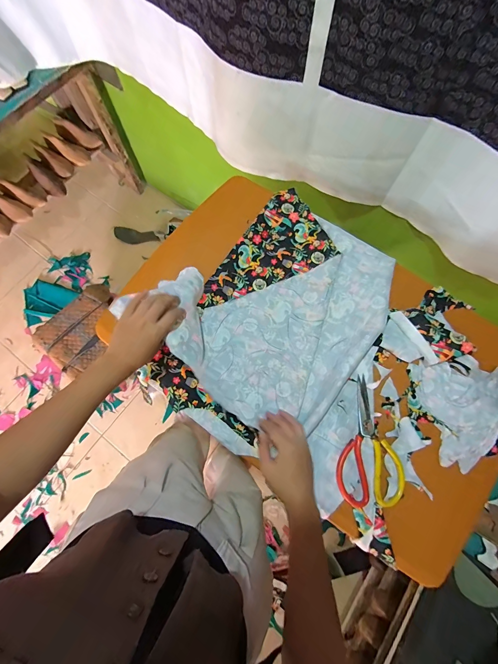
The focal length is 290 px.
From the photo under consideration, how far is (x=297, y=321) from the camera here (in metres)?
0.552

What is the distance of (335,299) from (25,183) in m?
1.317

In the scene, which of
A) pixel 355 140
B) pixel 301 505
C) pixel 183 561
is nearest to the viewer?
pixel 183 561

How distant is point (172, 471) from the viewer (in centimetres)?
52.4

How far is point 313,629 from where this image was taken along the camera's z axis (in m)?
0.303

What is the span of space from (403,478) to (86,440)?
1148 millimetres

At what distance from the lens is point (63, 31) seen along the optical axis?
801 mm

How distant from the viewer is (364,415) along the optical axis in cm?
50.3

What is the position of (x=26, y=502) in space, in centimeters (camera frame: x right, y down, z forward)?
(-84.8, 64.9, 108.9)

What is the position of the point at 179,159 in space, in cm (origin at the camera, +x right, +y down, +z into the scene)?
(-29.4, -73.3, 121.1)

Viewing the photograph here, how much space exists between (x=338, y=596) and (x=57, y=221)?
1894 millimetres

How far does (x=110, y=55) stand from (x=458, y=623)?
5.181 feet

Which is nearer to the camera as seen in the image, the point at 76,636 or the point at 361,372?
the point at 76,636

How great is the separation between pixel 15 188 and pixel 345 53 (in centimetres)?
124.1

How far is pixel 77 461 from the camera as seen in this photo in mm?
1129

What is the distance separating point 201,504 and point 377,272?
1.736ft

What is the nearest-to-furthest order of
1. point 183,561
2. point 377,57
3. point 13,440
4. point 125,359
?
1. point 183,561
2. point 13,440
3. point 125,359
4. point 377,57

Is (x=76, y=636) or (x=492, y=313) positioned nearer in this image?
(x=76, y=636)

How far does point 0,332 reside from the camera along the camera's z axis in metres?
1.343

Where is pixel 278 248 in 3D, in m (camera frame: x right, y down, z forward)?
(0.061, -0.175, 0.597)

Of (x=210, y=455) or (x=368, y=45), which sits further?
(x=210, y=455)

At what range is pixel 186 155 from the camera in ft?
3.865

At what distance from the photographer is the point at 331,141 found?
24.24 inches
